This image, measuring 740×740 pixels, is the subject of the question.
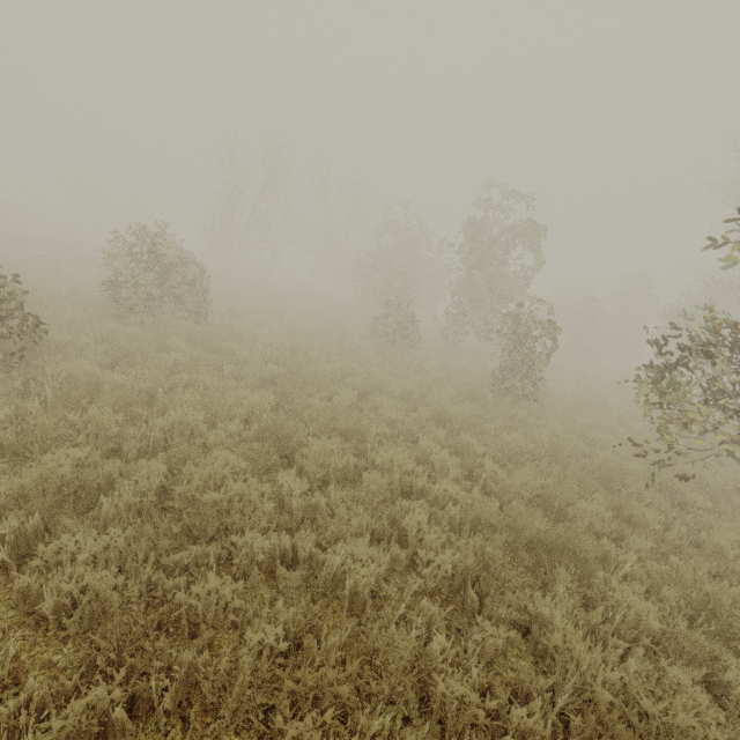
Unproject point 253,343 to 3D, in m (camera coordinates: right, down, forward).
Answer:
(-3.73, -0.83, 11.87)

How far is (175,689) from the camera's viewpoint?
249 centimetres

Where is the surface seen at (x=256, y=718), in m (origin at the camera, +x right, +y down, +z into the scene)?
(-0.72, 2.20, 2.33)

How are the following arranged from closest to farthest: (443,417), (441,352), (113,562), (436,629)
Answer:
(113,562), (436,629), (443,417), (441,352)

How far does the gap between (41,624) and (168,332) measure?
770 centimetres

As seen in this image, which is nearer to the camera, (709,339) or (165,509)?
(165,509)

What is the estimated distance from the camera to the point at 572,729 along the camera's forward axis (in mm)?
2727

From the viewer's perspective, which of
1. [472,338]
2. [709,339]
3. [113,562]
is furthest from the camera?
[472,338]

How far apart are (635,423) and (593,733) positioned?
35.1 ft

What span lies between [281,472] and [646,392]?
218 inches

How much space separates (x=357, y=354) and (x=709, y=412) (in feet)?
27.6

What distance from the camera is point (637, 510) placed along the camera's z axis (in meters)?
5.88

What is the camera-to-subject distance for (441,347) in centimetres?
1756

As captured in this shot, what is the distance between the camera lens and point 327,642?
2.83m

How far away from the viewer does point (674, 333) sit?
65.2 ft

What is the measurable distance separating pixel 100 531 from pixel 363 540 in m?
2.59

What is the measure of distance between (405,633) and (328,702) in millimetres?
840

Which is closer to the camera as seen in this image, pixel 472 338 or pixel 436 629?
pixel 436 629

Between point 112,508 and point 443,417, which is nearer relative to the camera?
point 112,508

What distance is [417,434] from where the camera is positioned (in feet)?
23.2

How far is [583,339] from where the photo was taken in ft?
85.6

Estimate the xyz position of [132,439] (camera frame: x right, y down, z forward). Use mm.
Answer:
(-3176, 935, 4945)
